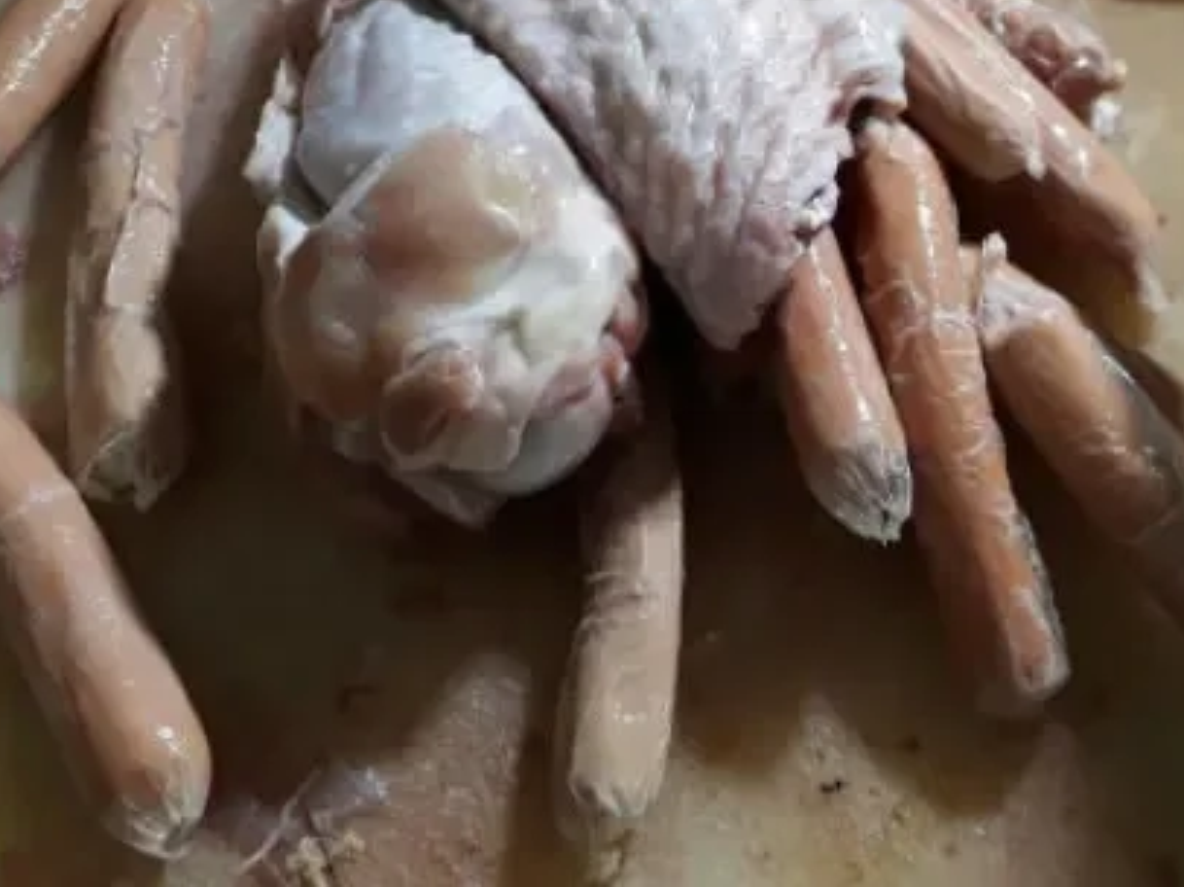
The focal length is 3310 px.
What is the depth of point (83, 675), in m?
0.63
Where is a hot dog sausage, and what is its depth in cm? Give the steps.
Position in the image: (949, 424)
Edge pixels: (873, 121), (1025, 710)
Apparent size = √((1025 − 873)² + (710 − 121)²) = 608 px
Real size ≈ 11.8 cm
Distance from the camera = focal length × real size / apparent size = 3310 × 11.8 / 608 = 64.2 cm
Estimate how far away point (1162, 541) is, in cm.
63.4
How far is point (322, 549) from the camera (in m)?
0.67
